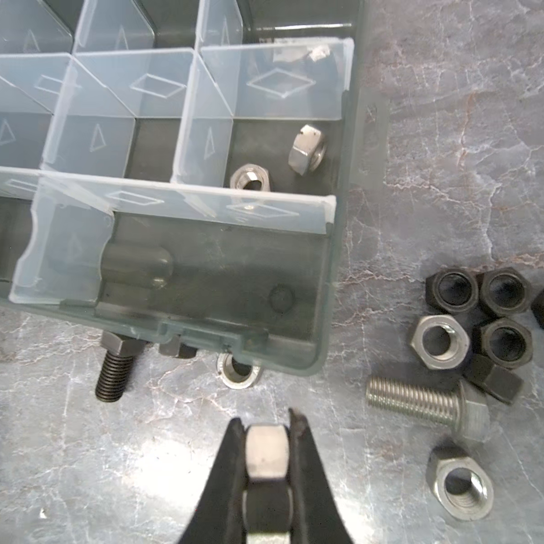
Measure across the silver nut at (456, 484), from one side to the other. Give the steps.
Real size: about 2.3 cm
Opposite edges: (438, 501), (479, 465)
Size in pixels = sqrt((479 - 438)^2 + (501 - 465)^2) = 55 px
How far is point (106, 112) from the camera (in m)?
0.188
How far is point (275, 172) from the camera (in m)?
0.187
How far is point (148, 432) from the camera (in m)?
0.181
